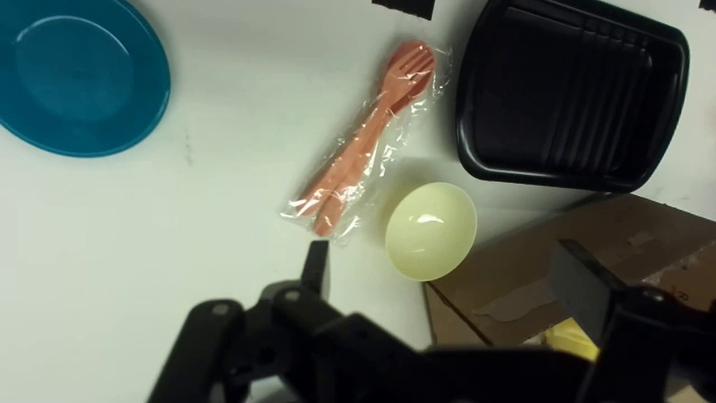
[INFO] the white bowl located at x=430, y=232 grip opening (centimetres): 8.4
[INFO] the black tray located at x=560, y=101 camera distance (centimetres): 37.4
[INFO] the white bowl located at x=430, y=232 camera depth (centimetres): 36.9
